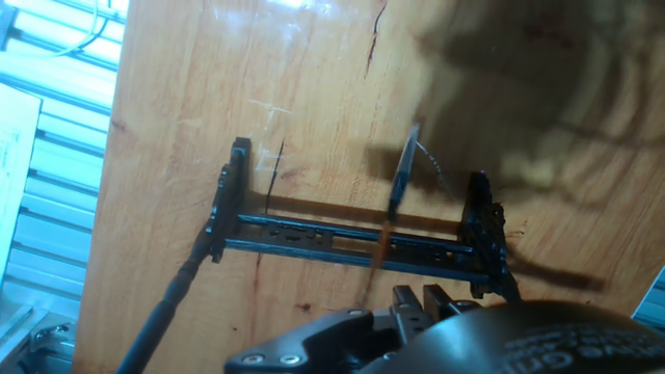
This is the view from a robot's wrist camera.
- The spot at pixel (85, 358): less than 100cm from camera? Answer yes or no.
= Yes
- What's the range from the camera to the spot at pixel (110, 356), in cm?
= 56
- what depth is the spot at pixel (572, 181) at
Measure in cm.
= 48
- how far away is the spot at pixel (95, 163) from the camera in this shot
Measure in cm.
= 48
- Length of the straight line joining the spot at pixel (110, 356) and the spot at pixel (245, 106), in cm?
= 35
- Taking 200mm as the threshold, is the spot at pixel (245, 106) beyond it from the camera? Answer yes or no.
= Yes
